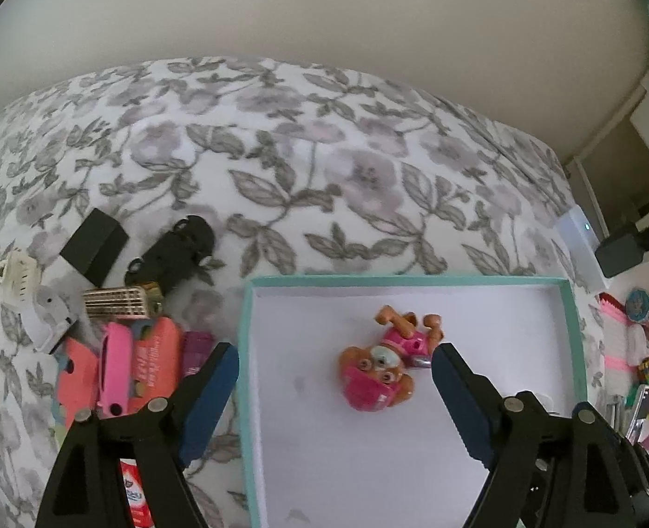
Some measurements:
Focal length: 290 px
**Question:** Say the depth of the surface at 479,177.
Options: 58.0 centimetres | 27.2 centimetres
**Answer:** 27.2 centimetres

**Question:** Estimate how far the teal tray at 570,324 lies from the bed at 289,146 in the physical scene.
Options: 22.2 centimetres | 31.4 centimetres | 44.5 centimetres | 63.0 centimetres
**Answer:** 31.4 centimetres

**Question:** please estimate depth for the bed at 289,146
Options: 47.6 centimetres | 198.3 centimetres | 23.3 centimetres | 97.2 centimetres
**Answer:** 23.3 centimetres

**Question:** The teal tray at 570,324: less than 40 centimetres from camera?
Options: No | Yes
**Answer:** Yes

**Question:** Give me the depth of the toy pup at 384,363.
Options: 32.0 centimetres | 14.7 centimetres | 6.8 centimetres
**Answer:** 14.7 centimetres

**Question:** quick check: the surface at 108,221 or the surface at 337,177 closer to cam?
Options: the surface at 337,177 | the surface at 108,221
**Answer:** the surface at 108,221

**Question:** When you look at this picture and think about how far things are from the camera, which would you say is nearer, the surface at 225,147 or the surface at 131,402?
Options: the surface at 131,402 | the surface at 225,147
**Answer:** the surface at 131,402

